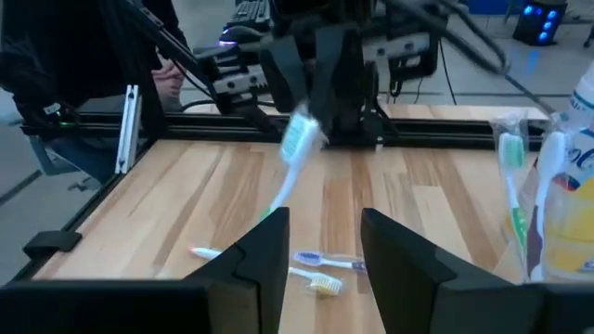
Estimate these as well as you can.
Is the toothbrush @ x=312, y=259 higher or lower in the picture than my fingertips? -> lower
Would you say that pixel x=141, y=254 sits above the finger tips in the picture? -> no
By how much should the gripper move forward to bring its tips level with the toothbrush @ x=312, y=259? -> 18.4 cm
